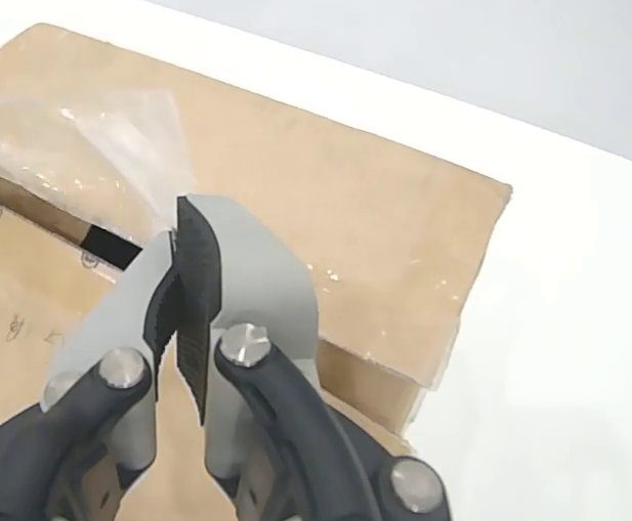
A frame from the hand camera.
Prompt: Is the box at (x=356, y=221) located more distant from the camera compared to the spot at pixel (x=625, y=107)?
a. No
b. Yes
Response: a. No

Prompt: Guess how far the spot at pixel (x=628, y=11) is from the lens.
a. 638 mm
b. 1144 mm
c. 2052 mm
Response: b. 1144 mm

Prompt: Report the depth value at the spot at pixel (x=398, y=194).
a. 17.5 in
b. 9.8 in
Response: b. 9.8 in

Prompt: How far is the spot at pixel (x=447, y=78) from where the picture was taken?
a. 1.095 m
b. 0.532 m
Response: a. 1.095 m

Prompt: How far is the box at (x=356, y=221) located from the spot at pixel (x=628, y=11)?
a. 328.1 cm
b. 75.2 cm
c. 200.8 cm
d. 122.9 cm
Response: d. 122.9 cm

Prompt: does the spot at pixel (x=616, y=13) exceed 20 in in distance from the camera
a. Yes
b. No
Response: a. Yes

